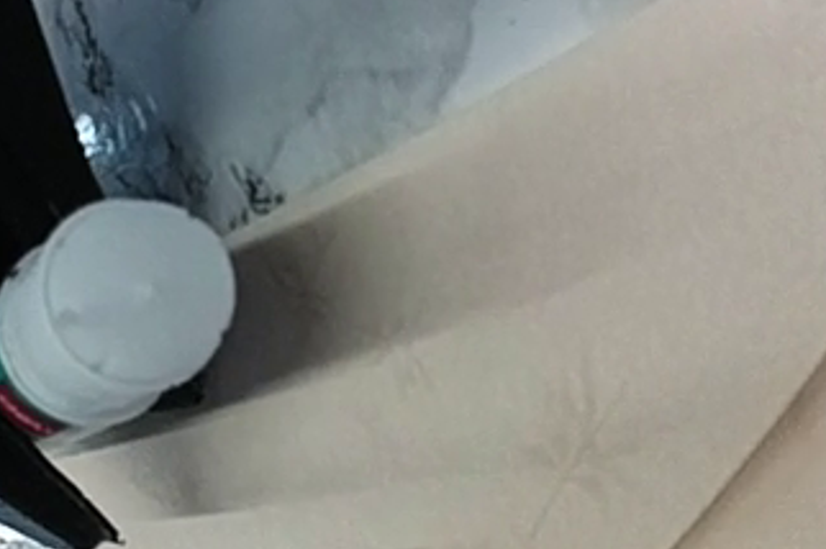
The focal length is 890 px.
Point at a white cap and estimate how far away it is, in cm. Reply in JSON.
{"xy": [116, 314], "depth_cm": 7.2}
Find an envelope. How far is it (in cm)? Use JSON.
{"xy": [722, 373], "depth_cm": 7.5}
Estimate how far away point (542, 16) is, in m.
0.09
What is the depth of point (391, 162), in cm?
10.2
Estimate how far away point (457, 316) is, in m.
0.09
